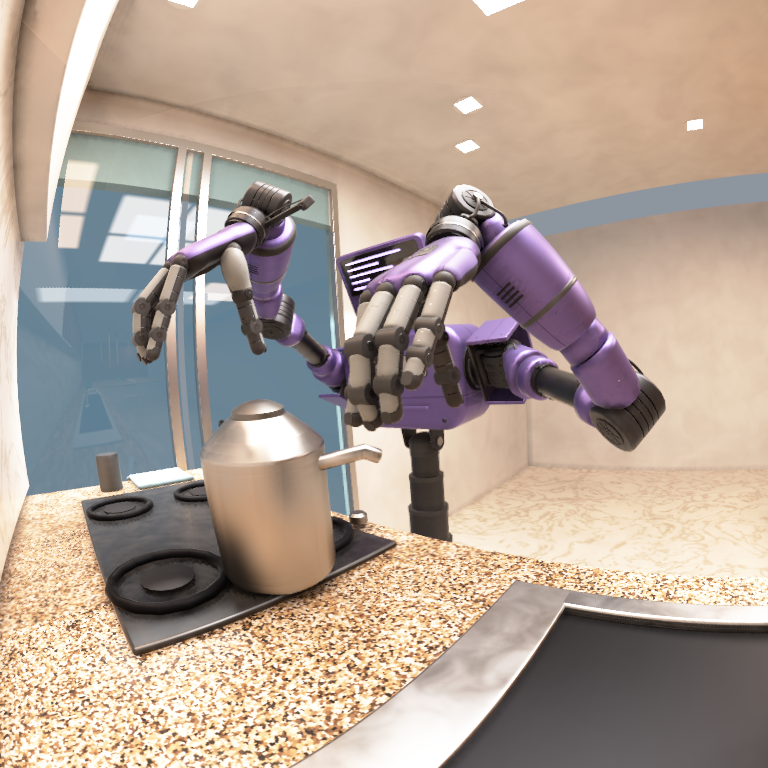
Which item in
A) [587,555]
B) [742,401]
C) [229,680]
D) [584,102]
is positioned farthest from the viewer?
[742,401]

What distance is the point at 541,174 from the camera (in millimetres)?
2620

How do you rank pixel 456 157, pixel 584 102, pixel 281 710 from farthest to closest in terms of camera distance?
pixel 456 157
pixel 584 102
pixel 281 710

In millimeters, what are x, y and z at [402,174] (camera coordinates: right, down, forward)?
(142, -1613, 2661)

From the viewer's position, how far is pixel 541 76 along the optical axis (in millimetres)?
1478

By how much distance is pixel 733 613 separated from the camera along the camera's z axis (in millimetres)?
251

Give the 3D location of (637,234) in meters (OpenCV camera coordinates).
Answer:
(2.798, -1.650, 3.385)

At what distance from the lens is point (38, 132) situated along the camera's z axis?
0.466 metres

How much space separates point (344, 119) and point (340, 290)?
1.078 metres

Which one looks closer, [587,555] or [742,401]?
[587,555]

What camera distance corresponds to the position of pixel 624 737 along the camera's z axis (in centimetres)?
17.6

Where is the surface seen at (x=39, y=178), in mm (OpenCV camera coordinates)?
(-911, -544, 620)

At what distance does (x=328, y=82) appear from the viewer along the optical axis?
1557 millimetres

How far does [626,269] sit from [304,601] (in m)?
4.414

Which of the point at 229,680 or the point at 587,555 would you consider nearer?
the point at 229,680

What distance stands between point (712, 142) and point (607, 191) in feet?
3.866

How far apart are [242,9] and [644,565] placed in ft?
11.372

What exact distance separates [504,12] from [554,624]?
205.1 cm

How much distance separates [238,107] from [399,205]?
1.521 meters

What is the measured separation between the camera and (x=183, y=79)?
1.300 metres

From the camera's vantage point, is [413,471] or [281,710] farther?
[413,471]

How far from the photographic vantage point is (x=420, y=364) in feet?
1.270

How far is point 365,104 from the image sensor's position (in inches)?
70.07
